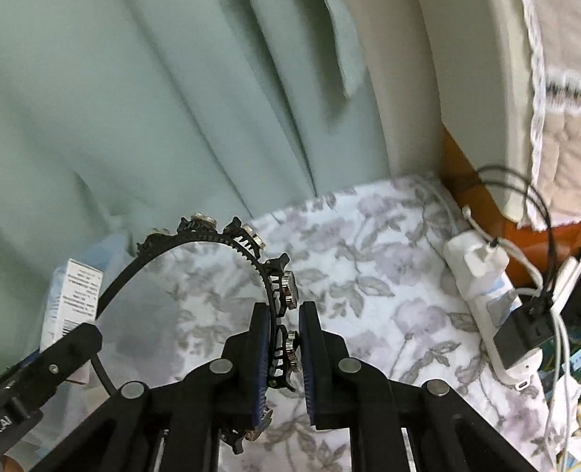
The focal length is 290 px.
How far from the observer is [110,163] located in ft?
1.165

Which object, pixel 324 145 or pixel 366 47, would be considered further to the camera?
pixel 324 145

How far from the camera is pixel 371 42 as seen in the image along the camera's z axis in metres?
0.272

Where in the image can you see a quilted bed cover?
[580, 92]

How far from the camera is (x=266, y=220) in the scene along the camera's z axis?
1.571 feet

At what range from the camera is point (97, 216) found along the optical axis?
47.0cm

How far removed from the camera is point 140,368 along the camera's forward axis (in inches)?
14.63

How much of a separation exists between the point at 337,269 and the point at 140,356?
1.094 feet

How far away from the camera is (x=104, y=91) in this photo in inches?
11.18

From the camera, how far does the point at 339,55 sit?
0.229 metres

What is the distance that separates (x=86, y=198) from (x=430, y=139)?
0.588 metres

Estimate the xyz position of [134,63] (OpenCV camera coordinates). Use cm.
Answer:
(-20.2, -22.6, 28.7)

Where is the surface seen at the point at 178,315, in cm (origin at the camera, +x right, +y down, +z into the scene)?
(-18.0, 12.9, 42.8)

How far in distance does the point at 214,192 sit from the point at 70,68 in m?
0.300

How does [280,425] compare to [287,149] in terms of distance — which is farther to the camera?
[287,149]

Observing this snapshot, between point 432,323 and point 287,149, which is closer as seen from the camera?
point 432,323

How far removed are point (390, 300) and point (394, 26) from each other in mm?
321

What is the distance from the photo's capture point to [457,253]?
28.6cm
